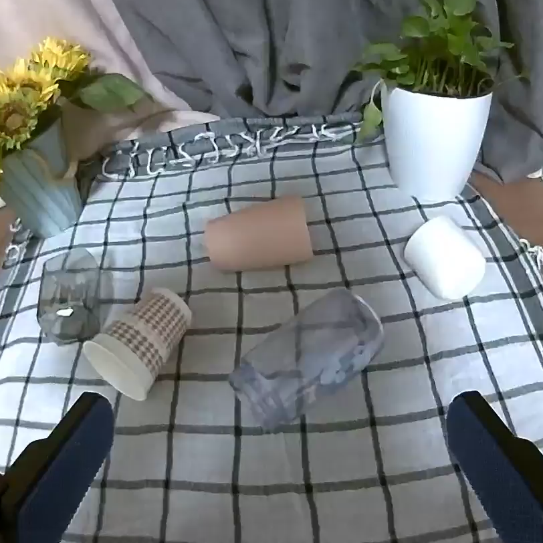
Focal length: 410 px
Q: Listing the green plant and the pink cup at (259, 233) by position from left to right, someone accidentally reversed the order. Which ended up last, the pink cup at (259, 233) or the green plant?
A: The pink cup.
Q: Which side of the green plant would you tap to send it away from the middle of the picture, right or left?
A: Left.
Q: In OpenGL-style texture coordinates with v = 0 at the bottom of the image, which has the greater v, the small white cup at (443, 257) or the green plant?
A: The green plant.
